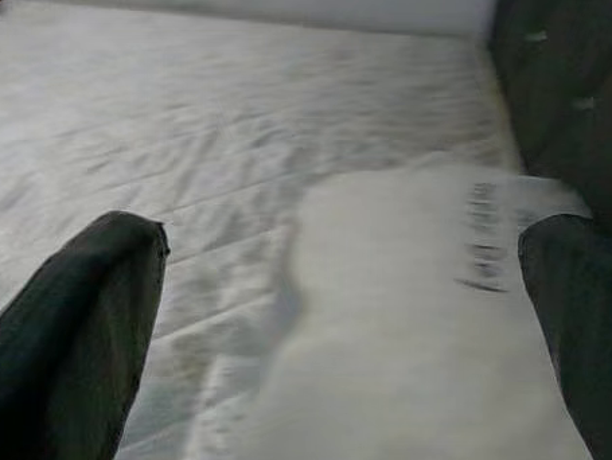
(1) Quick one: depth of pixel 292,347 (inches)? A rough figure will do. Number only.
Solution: 16
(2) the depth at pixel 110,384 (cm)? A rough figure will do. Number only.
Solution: 8
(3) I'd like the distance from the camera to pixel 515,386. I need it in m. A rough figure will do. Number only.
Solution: 0.34
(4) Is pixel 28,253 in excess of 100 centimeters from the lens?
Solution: No.
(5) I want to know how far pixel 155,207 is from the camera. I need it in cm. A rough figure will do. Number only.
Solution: 74
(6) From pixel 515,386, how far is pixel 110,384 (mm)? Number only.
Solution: 312
